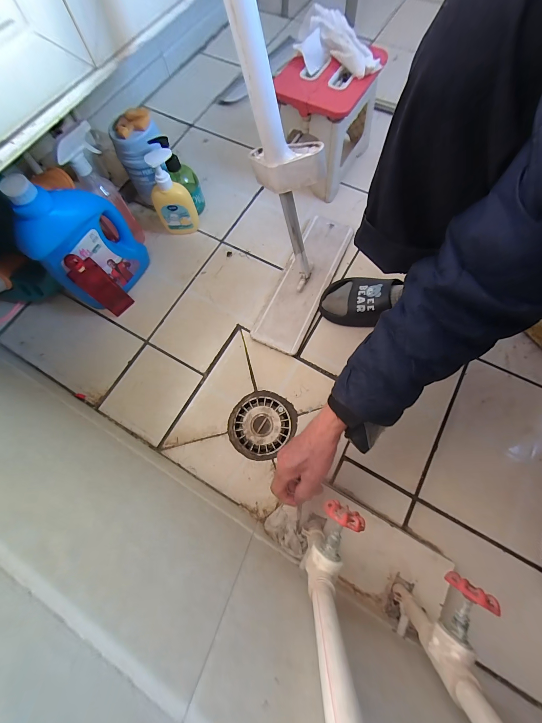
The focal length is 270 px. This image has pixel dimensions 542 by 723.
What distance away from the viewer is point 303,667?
0.200 metres

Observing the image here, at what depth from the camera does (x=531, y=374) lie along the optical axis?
0.523 meters

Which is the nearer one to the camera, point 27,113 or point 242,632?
point 242,632

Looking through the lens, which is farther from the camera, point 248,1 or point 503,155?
point 248,1

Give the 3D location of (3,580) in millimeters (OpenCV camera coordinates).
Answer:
(-134, 110, 136)

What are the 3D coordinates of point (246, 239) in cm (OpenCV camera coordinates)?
(-5.8, -29.5, 65.3)

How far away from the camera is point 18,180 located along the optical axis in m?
0.393

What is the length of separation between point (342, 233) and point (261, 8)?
0.960 metres

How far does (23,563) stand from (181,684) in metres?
0.106

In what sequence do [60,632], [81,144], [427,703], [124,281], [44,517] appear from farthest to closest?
[124,281]
[81,144]
[427,703]
[44,517]
[60,632]

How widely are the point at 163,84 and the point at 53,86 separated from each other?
2.620 feet

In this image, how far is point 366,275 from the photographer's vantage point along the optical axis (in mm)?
610

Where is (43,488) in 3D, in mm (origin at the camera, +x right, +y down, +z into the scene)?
(-189, 105, 224)

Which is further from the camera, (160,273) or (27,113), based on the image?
(160,273)

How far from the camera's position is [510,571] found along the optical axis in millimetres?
431

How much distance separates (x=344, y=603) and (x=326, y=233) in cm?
68.2

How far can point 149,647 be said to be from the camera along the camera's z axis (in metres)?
0.145

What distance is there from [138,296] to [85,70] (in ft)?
1.183

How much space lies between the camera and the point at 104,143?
69.8 centimetres

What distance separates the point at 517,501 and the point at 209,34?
1.358 meters

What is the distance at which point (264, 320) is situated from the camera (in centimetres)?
57.9

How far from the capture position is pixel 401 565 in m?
0.413

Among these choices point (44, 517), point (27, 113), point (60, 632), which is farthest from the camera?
point (27, 113)
